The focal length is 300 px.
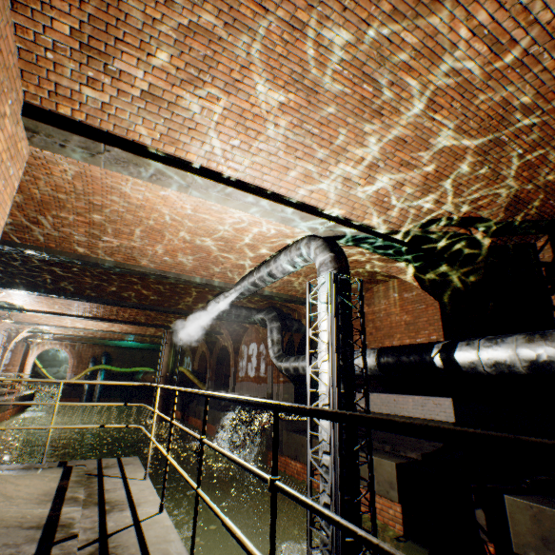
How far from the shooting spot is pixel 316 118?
13.3 feet

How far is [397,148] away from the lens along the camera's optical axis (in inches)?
179

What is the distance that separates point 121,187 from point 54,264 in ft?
20.2

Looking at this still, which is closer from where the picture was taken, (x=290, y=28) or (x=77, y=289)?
(x=290, y=28)

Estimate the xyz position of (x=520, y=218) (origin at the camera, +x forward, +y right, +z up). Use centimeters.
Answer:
(615, 474, 115)

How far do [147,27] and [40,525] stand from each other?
479 centimetres

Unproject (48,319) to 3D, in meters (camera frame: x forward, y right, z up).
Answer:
(18.49, -14.34, -2.63)

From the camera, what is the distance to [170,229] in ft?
23.5

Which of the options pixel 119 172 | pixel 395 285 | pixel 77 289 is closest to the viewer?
pixel 119 172

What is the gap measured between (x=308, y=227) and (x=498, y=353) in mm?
3639

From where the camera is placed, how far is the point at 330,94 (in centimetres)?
375

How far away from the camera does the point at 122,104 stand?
3674 millimetres

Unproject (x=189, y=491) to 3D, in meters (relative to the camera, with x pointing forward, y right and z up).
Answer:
(15.86, -4.68, -11.42)

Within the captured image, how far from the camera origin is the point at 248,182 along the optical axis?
16.0ft

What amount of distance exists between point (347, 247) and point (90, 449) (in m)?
30.6

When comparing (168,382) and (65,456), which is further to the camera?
(65,456)

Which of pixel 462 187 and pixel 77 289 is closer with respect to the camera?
pixel 462 187

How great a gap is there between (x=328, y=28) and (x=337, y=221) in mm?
3113

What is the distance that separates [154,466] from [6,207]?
1924 cm

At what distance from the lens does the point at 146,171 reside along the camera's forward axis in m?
4.44

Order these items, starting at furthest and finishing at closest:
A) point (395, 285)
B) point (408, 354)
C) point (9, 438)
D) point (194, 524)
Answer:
1. point (9, 438)
2. point (395, 285)
3. point (408, 354)
4. point (194, 524)

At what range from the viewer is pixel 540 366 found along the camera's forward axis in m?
4.24

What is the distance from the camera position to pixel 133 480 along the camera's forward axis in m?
4.29
